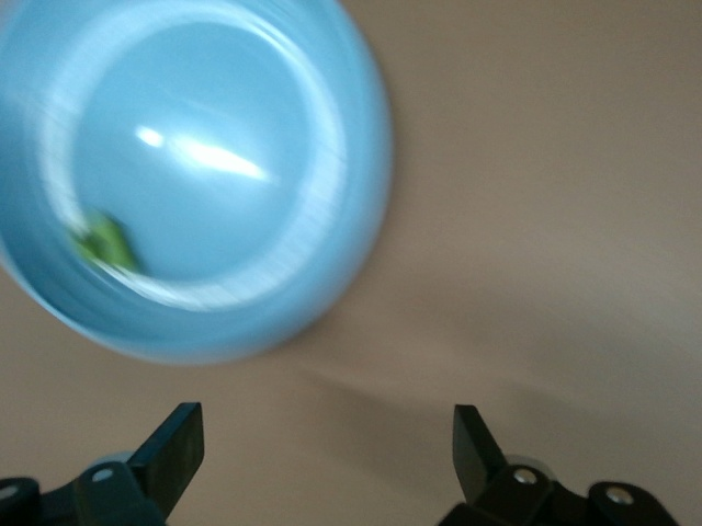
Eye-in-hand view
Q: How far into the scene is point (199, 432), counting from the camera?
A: 5.9 inches
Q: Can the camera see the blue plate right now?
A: Yes
